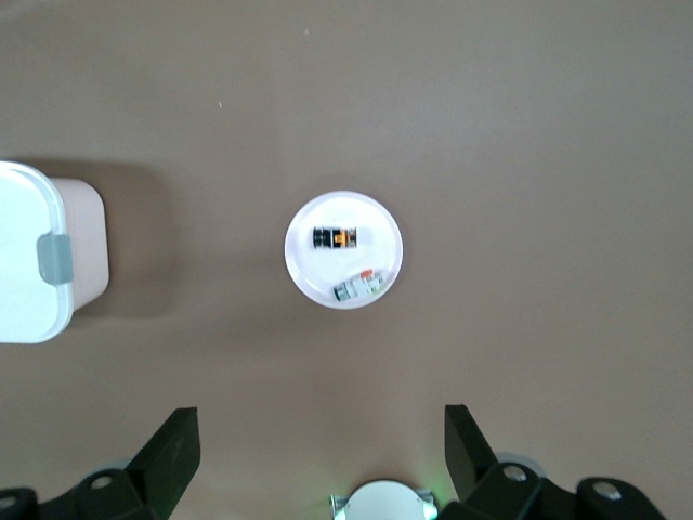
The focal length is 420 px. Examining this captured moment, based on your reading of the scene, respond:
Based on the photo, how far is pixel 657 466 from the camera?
72.6 cm

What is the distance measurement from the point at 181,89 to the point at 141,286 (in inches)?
12.76

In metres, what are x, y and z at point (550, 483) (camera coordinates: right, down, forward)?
(0.052, 0.057, 0.107)

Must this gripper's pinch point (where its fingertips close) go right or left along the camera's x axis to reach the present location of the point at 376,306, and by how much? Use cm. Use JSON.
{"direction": "right", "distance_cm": 5.6}

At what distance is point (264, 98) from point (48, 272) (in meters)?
0.381

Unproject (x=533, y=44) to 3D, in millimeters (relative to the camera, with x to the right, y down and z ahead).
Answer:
(268, -315, 604)

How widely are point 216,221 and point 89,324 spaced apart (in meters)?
0.293

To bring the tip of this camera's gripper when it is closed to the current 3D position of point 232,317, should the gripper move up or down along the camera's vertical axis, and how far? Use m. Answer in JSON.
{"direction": "down", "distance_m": 0.034}

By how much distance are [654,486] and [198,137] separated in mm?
977

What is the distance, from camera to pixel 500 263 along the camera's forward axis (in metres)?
0.668

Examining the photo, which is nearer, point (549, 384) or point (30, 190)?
point (30, 190)

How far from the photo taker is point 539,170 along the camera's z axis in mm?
638

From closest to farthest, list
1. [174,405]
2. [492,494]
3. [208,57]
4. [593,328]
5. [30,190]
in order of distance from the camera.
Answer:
[492,494], [30,190], [208,57], [593,328], [174,405]

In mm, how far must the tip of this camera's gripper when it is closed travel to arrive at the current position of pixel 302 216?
511

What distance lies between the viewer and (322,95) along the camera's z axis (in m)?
0.629

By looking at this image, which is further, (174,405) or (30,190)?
(174,405)

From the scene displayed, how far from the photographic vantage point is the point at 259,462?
0.754 meters

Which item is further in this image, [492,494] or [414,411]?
[414,411]

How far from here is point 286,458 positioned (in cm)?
75.1

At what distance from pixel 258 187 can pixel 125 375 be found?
0.409 m

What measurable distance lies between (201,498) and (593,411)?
721 mm

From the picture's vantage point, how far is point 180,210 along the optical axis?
0.672 metres

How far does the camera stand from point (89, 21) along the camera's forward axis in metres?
0.622

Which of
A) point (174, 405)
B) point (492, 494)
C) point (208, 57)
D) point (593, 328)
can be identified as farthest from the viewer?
point (174, 405)

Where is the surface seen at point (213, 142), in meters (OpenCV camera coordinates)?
(-0.210, -0.185, 0.649)

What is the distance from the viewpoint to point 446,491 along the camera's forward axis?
2.466 ft

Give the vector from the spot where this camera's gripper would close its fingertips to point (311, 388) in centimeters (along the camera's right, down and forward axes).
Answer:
(-5.4, 15.8, 55.8)
